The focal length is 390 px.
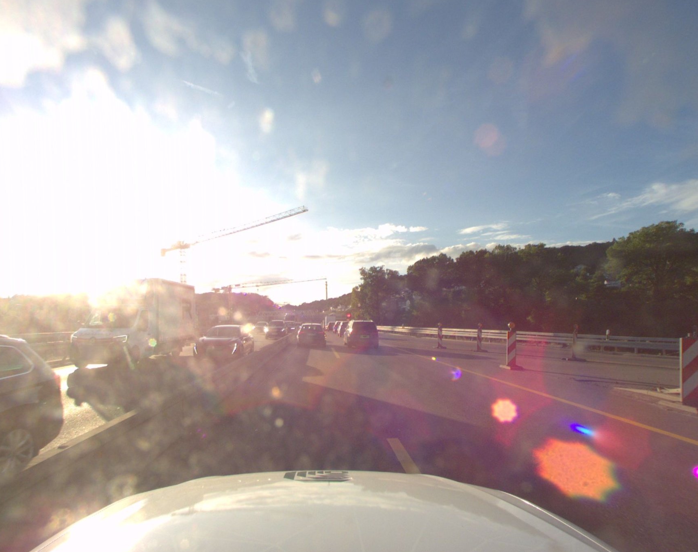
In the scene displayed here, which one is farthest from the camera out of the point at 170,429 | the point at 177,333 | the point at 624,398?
the point at 177,333

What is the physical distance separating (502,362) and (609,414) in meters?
8.51

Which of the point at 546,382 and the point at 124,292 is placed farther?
the point at 124,292

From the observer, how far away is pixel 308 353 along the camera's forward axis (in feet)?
59.6

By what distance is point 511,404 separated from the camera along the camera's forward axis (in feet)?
23.4

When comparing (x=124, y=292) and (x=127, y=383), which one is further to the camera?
(x=124, y=292)

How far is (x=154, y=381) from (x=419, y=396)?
665 cm

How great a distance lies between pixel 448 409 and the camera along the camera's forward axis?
6.67 metres

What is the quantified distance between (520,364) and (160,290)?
44.9 feet

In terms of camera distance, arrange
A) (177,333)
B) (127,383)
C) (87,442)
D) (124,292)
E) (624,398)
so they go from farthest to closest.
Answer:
(177,333)
(124,292)
(127,383)
(624,398)
(87,442)

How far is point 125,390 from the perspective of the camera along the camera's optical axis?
27.0 feet

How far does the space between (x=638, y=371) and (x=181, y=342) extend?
1697cm

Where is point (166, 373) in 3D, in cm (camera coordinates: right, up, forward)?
(-555, -288, 1118)

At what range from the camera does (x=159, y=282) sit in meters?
15.1

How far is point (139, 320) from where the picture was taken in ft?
49.3

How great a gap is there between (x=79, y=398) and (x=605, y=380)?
11.3 metres

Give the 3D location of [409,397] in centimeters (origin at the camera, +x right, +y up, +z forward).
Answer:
(118, -238, 776)

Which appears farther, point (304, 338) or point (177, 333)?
point (304, 338)

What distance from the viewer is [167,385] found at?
915cm

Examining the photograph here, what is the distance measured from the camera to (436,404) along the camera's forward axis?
277 inches

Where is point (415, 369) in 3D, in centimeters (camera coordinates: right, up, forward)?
(199, -287, 1222)

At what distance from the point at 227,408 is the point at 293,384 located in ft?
9.29

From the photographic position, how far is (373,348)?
69.4 feet
